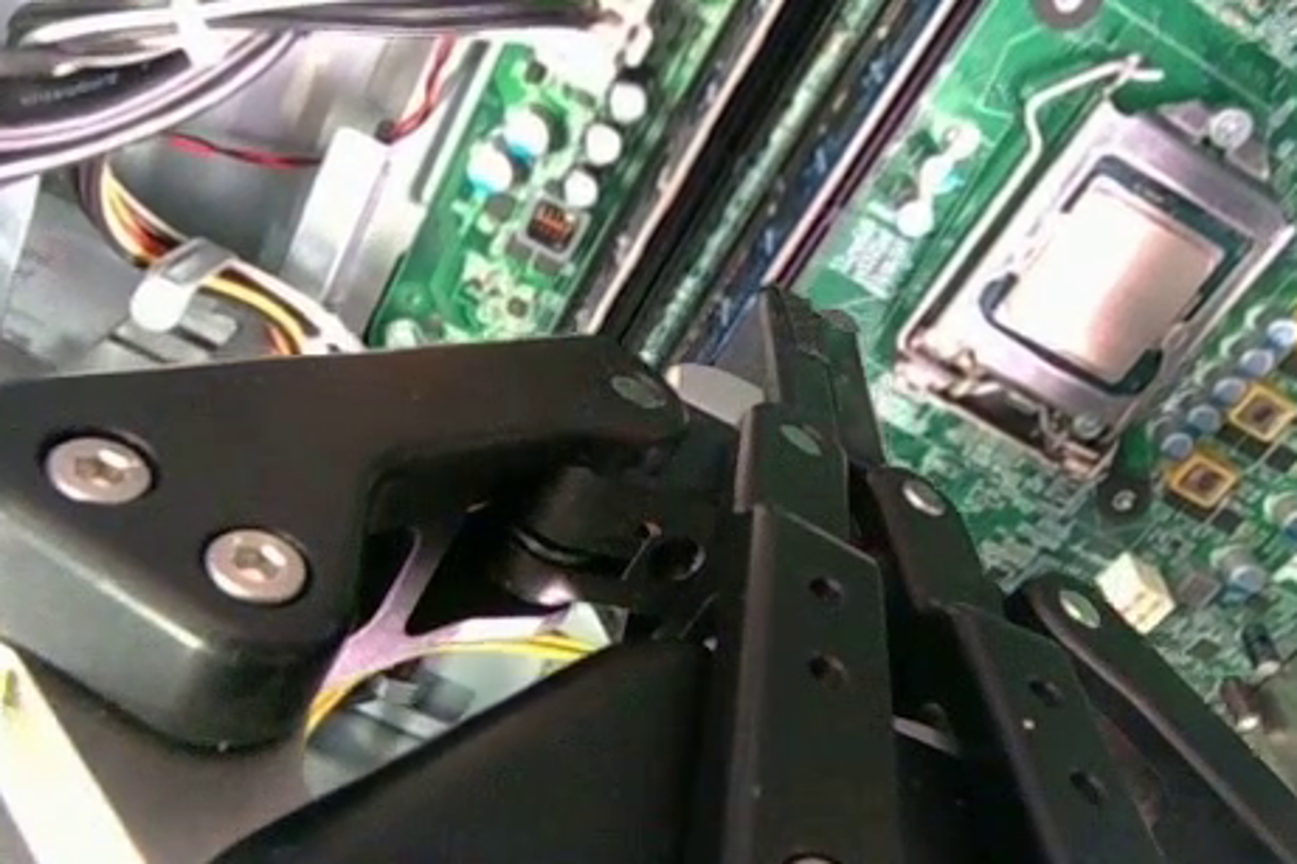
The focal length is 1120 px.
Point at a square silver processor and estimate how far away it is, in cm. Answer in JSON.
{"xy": [1087, 291], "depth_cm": 21.0}
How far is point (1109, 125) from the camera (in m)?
0.196
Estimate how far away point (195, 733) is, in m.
0.071
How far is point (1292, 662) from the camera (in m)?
0.260
